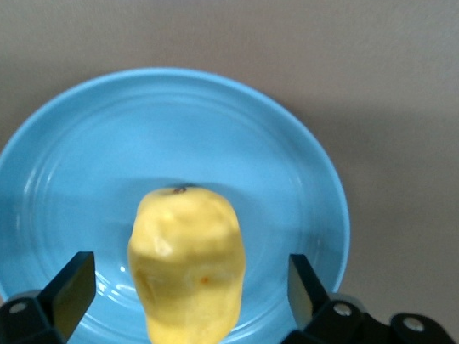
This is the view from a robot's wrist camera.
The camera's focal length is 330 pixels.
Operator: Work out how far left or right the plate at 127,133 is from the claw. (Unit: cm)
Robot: Left 3.8 centimetres
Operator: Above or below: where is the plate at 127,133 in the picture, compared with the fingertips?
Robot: Above
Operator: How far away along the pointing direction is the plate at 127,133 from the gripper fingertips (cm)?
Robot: 2.8 centimetres
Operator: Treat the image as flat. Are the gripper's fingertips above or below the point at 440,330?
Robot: Above
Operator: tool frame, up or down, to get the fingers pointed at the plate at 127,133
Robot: Up
